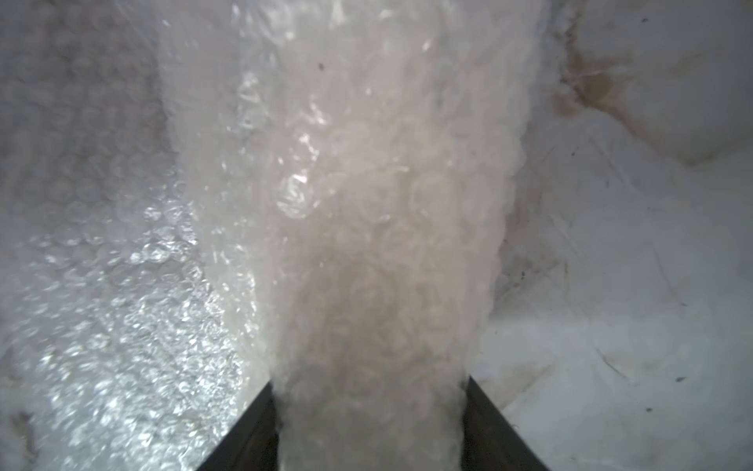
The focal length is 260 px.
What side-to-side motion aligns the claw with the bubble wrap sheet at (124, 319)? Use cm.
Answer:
left: 13.1 cm
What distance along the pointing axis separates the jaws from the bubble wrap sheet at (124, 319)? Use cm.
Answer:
around 4.1 cm
